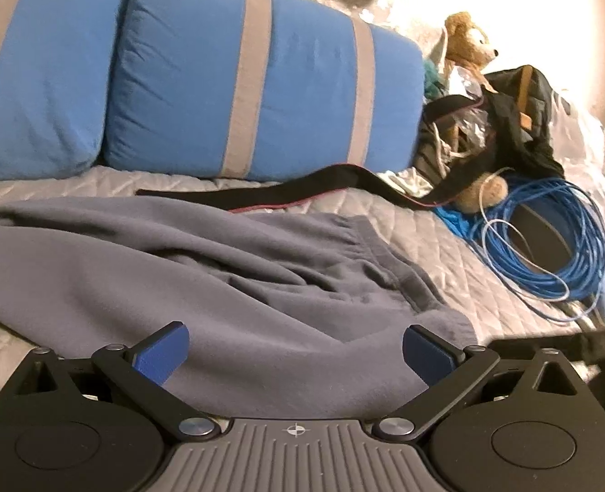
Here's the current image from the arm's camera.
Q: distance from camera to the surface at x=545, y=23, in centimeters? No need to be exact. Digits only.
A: 100
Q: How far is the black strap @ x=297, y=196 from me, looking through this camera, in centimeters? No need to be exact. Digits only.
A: 50
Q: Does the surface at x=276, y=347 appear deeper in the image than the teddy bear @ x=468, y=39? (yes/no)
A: no
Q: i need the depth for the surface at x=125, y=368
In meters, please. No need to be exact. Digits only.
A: 0.08
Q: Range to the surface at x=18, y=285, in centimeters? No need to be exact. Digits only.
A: 19
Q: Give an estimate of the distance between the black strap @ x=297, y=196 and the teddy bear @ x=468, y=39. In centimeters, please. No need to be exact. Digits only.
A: 83
